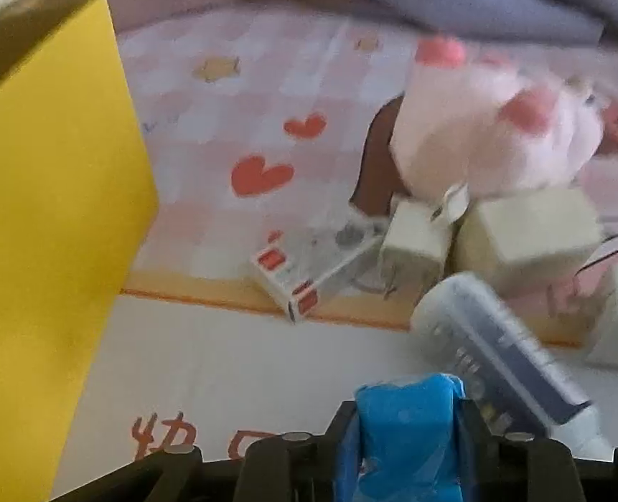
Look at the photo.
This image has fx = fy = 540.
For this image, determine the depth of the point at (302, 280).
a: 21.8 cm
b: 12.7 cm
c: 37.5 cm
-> a: 21.8 cm
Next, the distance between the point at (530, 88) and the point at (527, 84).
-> 0.6 cm.
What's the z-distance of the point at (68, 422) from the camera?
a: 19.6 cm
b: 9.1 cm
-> a: 19.6 cm
